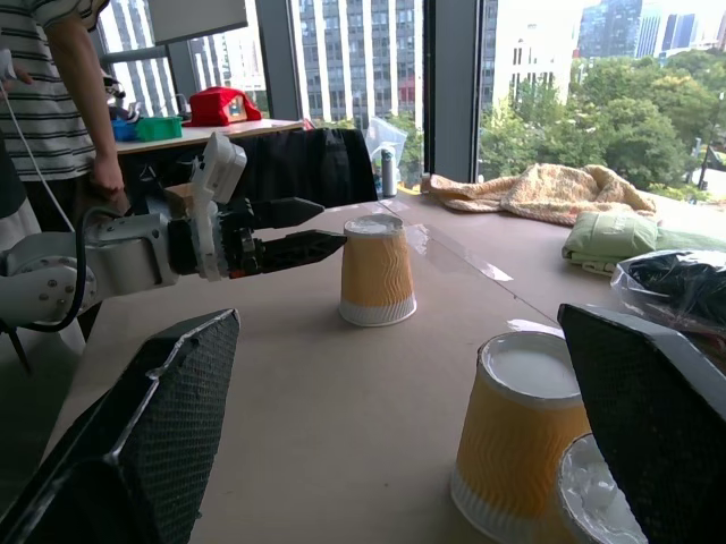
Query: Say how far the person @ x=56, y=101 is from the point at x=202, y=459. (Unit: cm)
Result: 122.1 cm.
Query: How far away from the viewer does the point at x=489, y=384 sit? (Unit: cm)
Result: 20.7 cm.
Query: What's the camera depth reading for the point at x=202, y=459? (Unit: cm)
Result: 7.7 cm.
